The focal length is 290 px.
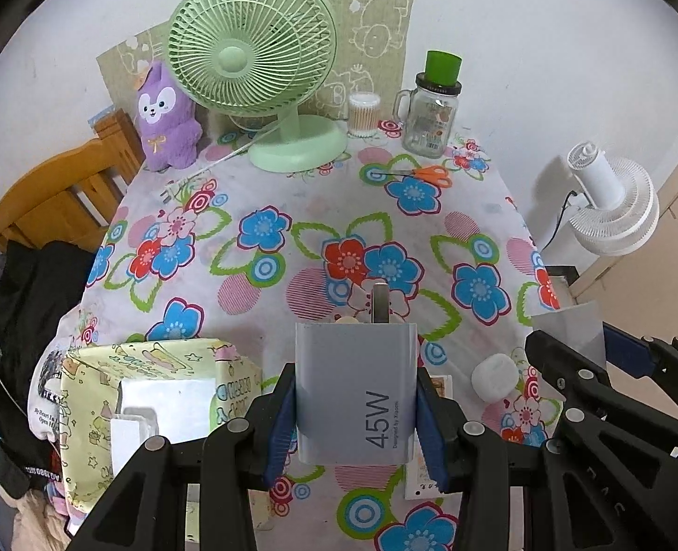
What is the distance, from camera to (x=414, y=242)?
1.166 feet

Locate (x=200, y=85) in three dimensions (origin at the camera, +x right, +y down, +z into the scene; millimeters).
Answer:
(-174, -239, 270)

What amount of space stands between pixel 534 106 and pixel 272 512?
2.760 ft

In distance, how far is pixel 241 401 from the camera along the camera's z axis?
19.5cm

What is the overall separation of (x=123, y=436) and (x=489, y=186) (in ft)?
1.999

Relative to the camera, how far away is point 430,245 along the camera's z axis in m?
0.352

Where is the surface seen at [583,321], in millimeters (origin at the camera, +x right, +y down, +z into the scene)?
(122, 20, 104)

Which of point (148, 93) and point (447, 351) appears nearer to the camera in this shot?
point (447, 351)

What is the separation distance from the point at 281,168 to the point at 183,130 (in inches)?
8.21

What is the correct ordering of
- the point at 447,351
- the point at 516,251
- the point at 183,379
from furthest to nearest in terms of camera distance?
the point at 516,251, the point at 447,351, the point at 183,379

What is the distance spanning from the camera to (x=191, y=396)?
252 mm

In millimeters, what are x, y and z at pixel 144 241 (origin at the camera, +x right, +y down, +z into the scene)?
(-303, -58, 373)

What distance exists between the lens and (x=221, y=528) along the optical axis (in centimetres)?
3.8

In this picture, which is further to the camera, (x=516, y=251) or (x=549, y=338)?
(x=516, y=251)

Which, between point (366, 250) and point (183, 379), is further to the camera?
point (366, 250)

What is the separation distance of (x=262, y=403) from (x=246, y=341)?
0.219 m

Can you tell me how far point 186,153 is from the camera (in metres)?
0.445

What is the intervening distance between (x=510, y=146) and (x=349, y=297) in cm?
59.5

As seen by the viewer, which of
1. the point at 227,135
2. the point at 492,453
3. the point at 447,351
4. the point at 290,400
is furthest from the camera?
the point at 227,135

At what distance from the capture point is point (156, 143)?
0.406 m

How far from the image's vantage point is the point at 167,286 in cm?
33.0

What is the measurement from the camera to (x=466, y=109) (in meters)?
0.500

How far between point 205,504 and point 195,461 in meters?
0.022
